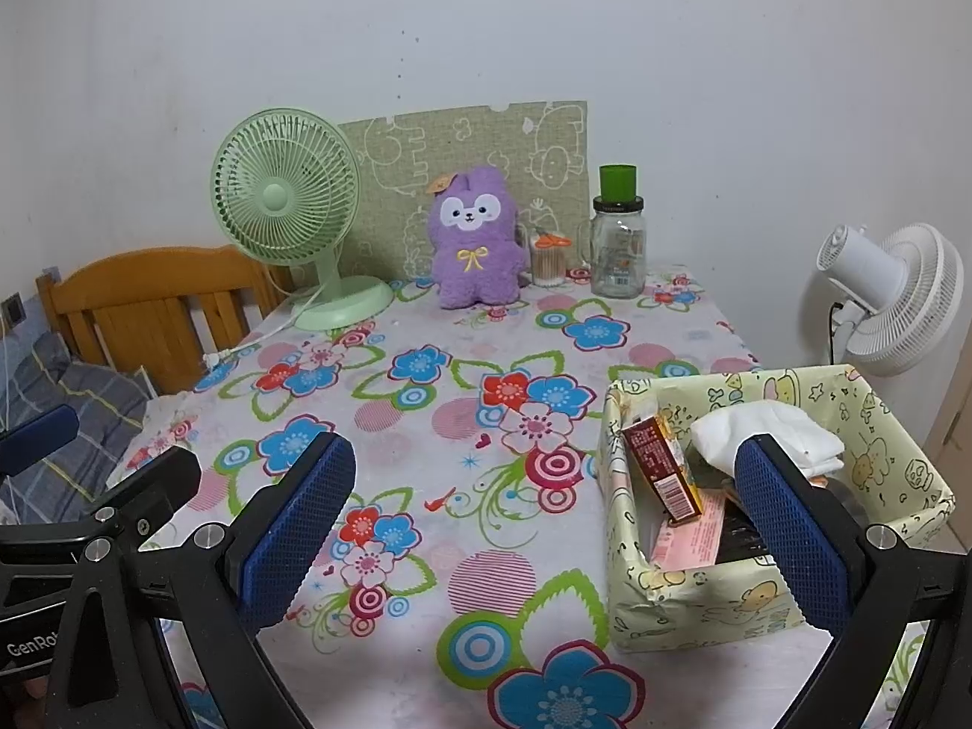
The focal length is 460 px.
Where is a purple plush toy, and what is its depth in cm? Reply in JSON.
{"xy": [478, 261], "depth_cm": 64.6}
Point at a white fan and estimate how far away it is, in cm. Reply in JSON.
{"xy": [902, 284], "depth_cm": 60.6}
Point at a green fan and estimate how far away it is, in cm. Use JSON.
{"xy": [284, 173], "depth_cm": 49.5}
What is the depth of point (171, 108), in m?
0.623
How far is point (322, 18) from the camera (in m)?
0.597
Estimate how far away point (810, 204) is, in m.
0.756
